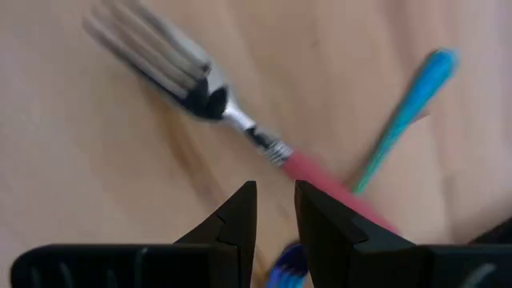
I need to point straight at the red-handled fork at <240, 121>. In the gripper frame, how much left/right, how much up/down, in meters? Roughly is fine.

Move 0.02 meters left and 0.02 meters up.

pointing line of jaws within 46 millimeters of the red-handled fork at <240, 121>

yep

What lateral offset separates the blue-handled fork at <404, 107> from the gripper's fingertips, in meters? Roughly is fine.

About 0.08 meters right.

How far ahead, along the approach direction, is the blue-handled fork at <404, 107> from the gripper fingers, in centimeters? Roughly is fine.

Close to 6 centimeters.

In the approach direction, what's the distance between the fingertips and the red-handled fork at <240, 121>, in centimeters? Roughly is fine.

3 centimeters.

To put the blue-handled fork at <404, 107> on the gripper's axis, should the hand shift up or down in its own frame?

Move the gripper up.

